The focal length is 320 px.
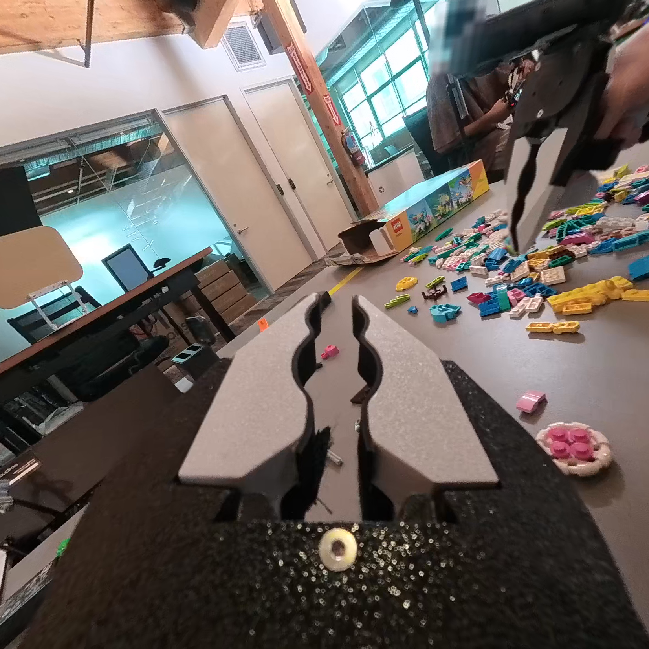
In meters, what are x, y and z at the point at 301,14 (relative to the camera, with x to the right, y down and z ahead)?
(-0.293, -4.090, 4.274)

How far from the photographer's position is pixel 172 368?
341.3 centimetres

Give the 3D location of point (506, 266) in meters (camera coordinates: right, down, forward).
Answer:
(0.181, -0.057, 0.308)

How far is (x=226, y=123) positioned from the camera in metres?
4.171

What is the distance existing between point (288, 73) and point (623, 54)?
18.675 feet

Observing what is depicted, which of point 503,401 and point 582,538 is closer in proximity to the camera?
point 582,538

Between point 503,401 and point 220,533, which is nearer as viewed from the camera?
point 220,533

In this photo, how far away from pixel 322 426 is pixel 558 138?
0.978 ft

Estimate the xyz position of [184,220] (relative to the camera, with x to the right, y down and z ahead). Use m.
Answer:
(-1.652, -1.227, 3.837)

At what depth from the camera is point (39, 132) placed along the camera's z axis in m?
3.010

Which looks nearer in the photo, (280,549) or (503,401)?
(280,549)

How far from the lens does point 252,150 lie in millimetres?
4378

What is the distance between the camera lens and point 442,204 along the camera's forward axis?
59.2 centimetres

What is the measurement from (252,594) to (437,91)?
229.0cm

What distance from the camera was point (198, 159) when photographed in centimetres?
393.0

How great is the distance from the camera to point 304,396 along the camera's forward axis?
8.2 centimetres

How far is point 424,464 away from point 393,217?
54.2 centimetres

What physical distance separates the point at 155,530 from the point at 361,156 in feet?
13.205

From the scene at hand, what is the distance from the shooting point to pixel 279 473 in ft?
0.224

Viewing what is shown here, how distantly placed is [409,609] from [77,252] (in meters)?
4.076

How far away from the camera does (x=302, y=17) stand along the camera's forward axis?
14.066ft
